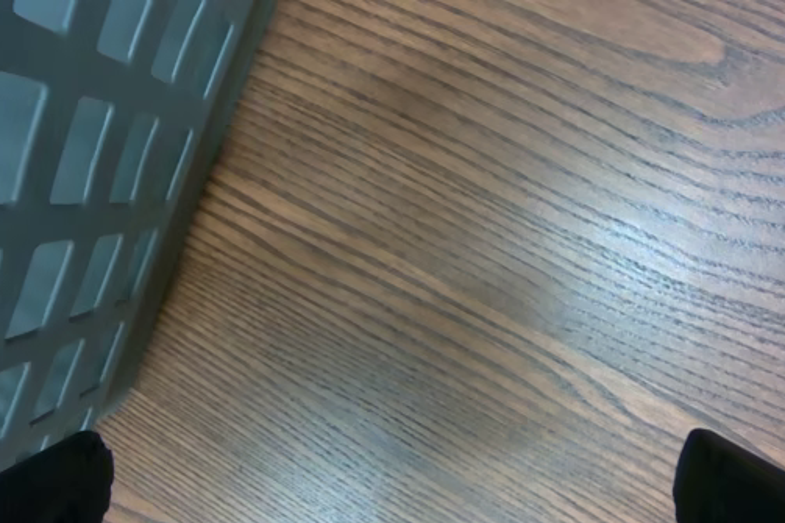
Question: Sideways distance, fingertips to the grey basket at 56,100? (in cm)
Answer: Centering the tool tip on the grey basket at 56,100 calls for a sideways translation of 7.7 cm to the left.

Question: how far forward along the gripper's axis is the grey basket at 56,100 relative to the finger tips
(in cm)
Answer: For the fingertips to be even with the grey basket at 56,100, the arm must advance 5.7 cm.

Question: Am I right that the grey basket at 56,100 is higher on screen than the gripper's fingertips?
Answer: Yes.

